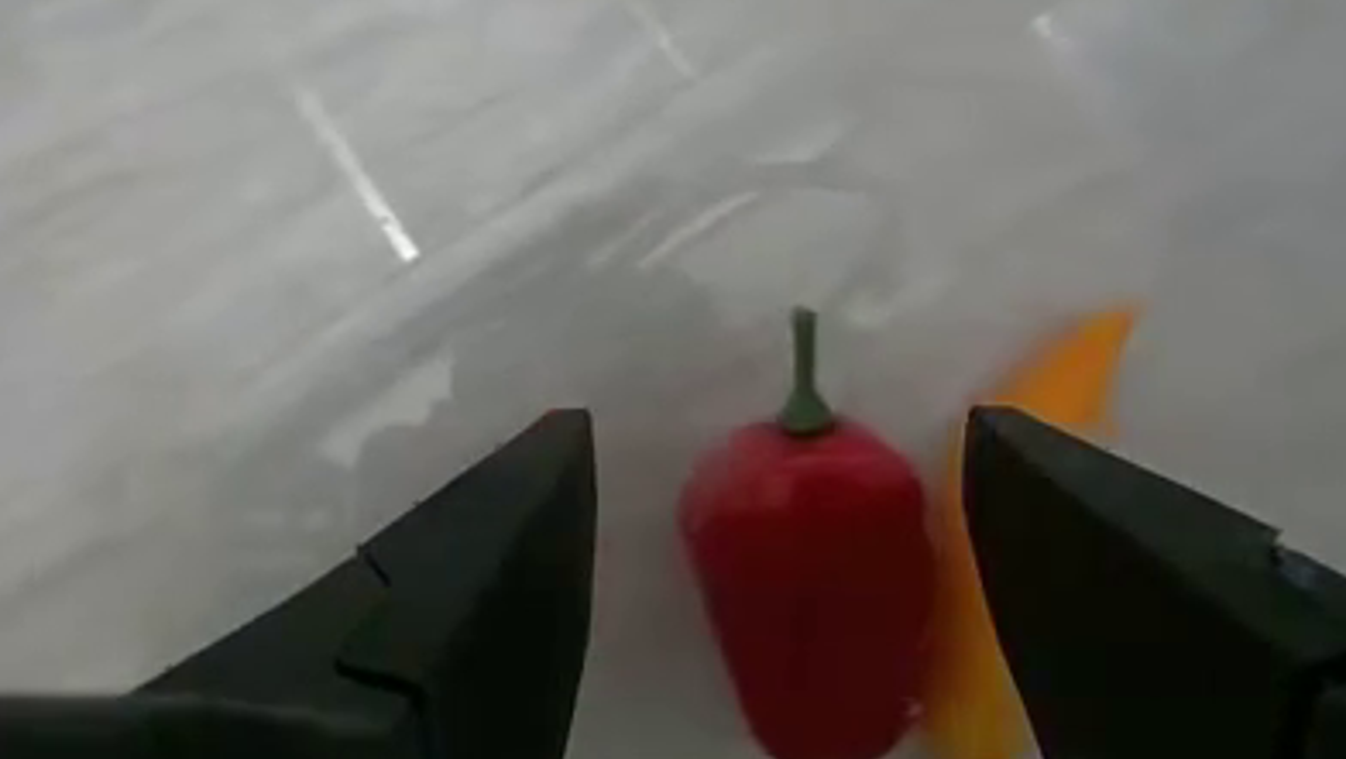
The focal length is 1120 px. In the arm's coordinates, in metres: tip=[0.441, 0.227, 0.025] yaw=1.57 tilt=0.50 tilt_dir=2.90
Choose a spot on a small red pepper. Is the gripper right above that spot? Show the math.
Small red pepper: at (798, 496)
Spot straight below the gripper: (778, 475)
Offset right in the picture ~ 0.002 m
Offset up in the picture ~ -0.002 m
Picture right, in the arm's axes = (cos(yaw), sin(yaw)) = (cos(1.57), sin(1.57)) = (0.001, 1.000)
Picture up, in the arm's axes = (-sin(yaw), cos(yaw)) = (-1.000, 0.001)
Move = offset right * picture right + offset up * picture up = 0.002 * (0.001, 1.000) + (-0.002) * (-1.000, 0.001) = (0.002, 0.002) m
Goal = tip + move = (0.441, 0.227) + (0.002, 0.002) = (0.443, 0.229) m
Distance to move = sqrt(0.002**2 + 0.002**2) = 0.003 m
Lined up (within 0.02 m)? 0.003 < 0.02, so yes
